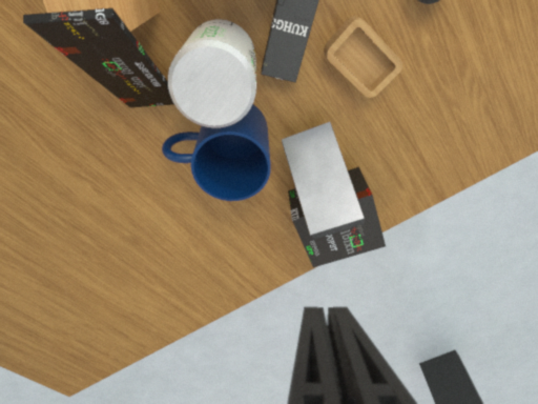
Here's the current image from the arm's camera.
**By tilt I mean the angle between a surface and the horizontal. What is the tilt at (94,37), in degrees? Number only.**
52

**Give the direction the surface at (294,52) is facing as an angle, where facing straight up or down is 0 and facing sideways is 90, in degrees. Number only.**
0

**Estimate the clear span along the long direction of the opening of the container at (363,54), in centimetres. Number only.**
6

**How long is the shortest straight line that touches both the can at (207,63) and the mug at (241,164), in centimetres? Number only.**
1

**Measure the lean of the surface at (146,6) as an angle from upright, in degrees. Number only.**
0

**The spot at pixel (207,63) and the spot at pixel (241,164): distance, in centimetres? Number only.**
17

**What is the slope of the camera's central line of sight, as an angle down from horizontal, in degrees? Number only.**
55

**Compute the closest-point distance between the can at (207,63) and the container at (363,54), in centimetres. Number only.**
7

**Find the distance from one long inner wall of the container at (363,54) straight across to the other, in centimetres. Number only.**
4

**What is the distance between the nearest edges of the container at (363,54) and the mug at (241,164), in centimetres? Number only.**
9

